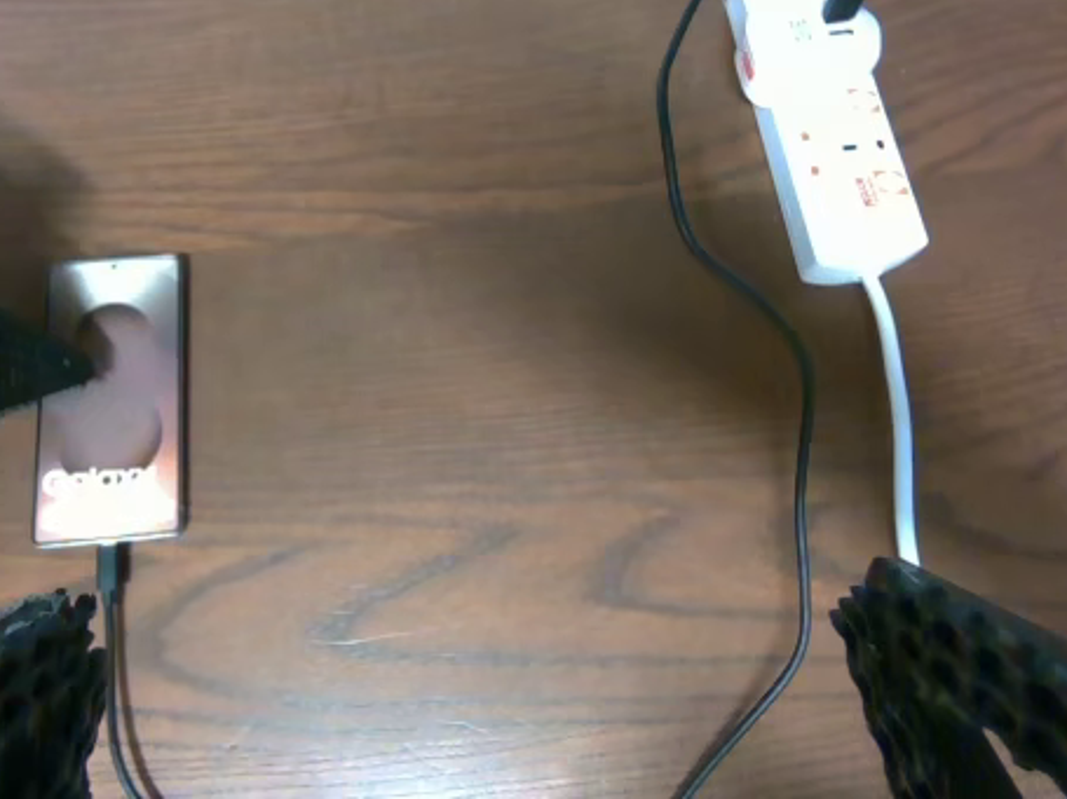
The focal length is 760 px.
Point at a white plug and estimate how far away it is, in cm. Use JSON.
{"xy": [807, 59], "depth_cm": 40.3}
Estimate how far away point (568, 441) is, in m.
0.404
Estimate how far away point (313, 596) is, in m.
0.389
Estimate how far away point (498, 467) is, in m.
0.402
